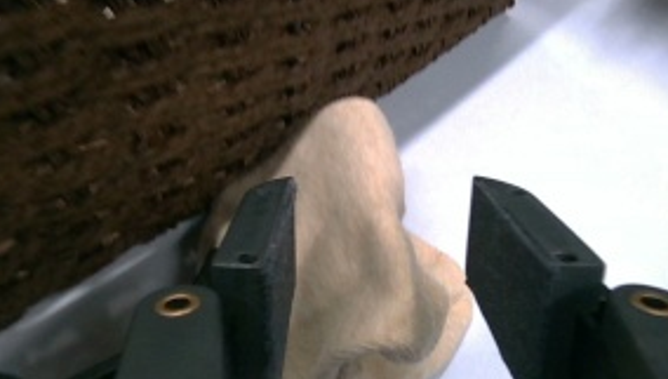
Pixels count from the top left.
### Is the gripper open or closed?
The gripper is open.

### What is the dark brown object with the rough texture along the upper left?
It looks like the side of a woven basket.

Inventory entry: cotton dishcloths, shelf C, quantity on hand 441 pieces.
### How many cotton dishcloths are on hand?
441 pieces

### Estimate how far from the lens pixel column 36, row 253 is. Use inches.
5.0 in.

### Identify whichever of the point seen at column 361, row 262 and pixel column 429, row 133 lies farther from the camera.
Pixel column 429, row 133.

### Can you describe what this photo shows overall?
A soft, beige, fabric-like item sits on a pale surface, next to something dark brown with a coarse woven texture. Two black gripper fingers reach into view from the bottom of the photo.

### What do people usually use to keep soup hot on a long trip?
A thermos flask

